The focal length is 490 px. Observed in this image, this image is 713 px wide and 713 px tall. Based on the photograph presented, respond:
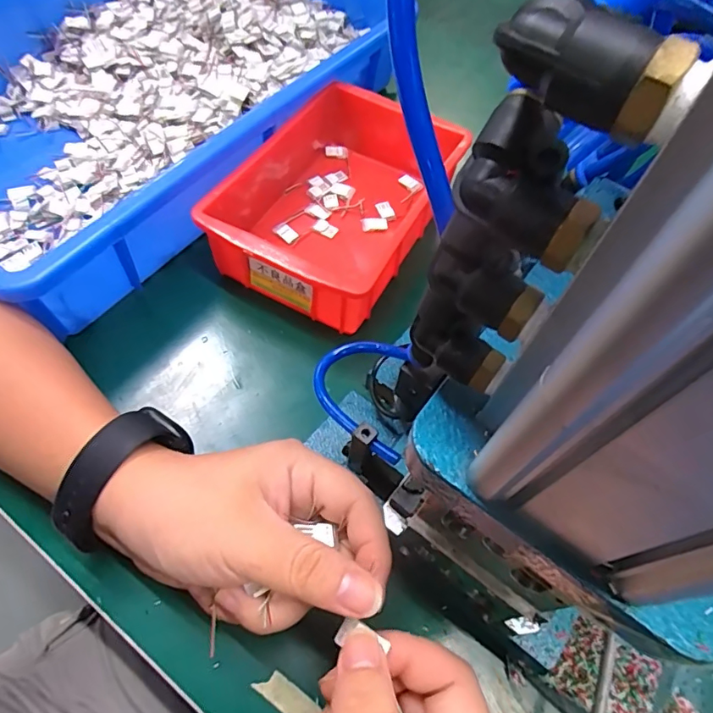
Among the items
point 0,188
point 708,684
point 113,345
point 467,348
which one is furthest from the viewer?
point 0,188

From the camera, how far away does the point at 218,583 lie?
21.5 centimetres

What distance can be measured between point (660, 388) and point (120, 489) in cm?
23.1

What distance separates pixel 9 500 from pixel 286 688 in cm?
18.2

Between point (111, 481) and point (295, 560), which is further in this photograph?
point (111, 481)

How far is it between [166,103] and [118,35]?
9.8cm

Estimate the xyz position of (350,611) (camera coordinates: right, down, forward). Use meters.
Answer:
(-0.003, 0.102, 0.197)

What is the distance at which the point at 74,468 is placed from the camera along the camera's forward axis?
237 millimetres

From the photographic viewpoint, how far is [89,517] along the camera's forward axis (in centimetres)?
23.6

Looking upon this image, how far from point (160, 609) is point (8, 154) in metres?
0.398

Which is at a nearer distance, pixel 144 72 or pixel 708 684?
pixel 708 684

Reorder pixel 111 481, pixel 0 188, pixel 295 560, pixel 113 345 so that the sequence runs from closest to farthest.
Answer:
pixel 295 560
pixel 111 481
pixel 113 345
pixel 0 188

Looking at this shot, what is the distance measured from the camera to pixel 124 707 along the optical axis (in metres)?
0.398

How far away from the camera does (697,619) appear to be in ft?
0.382

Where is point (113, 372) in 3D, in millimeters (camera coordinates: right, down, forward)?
(-164, 11, 333)

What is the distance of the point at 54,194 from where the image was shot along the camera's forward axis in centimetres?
39.5

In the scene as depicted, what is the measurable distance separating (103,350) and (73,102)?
0.258 meters

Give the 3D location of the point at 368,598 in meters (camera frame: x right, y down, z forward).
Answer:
(0.005, 0.096, 0.197)

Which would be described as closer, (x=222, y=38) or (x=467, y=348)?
(x=467, y=348)

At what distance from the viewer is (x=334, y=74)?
0.408 meters

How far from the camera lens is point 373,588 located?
198 millimetres

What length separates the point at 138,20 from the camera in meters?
0.469

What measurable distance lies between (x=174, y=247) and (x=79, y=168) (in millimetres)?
119
